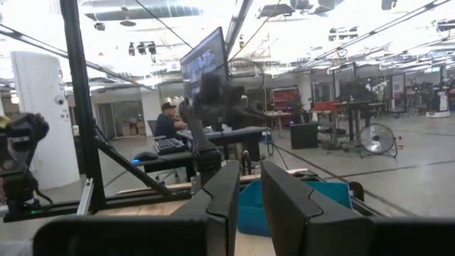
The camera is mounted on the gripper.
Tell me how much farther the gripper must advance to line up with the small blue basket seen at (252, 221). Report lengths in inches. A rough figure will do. For the fingertips to be even with the small blue basket seen at (252, 221), the arm must advance 12 in.
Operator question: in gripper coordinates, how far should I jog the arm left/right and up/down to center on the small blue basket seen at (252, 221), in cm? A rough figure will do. The sideways and vertical offset from the gripper's axis to the small blue basket seen at (252, 221) is 4 cm to the right and 31 cm down.
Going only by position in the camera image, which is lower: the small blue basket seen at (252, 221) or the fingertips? In the camera image, the small blue basket seen at (252, 221) appears lower than the fingertips.
